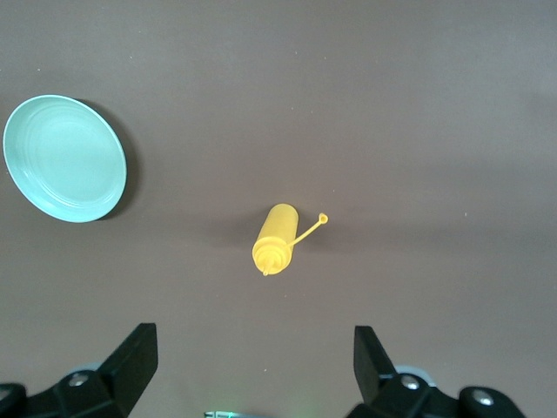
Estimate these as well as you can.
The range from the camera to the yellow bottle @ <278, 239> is 400 mm.
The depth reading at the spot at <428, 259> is 531 mm.
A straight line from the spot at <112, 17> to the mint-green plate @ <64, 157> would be 226 mm long.
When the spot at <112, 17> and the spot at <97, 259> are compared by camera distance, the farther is the spot at <97, 259>.
